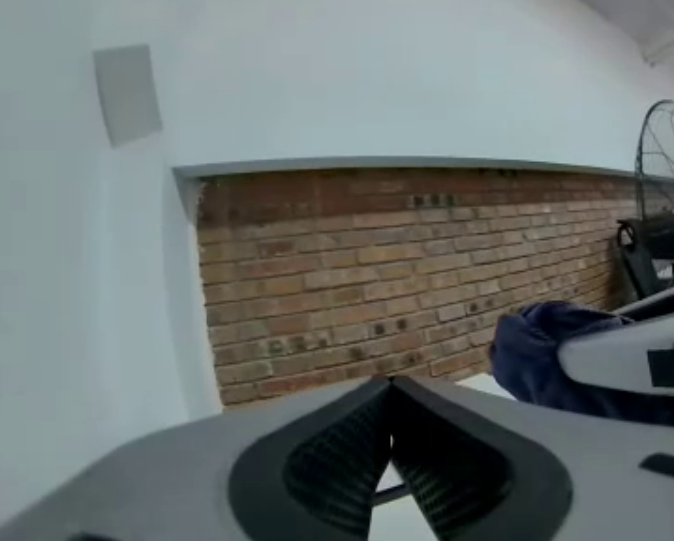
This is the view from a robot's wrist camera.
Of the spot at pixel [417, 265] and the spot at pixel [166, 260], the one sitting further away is the spot at pixel [417, 265].
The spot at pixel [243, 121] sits 72.3 centimetres from the camera.
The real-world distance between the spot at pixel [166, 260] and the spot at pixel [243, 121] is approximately 41.8 centimetres.
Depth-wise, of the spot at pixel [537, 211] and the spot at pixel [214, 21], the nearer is the spot at pixel [214, 21].
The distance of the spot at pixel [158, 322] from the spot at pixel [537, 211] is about 142.2 centimetres.
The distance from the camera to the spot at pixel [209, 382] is 78.3 centimetres.
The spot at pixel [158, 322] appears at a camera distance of 61.7 centimetres.
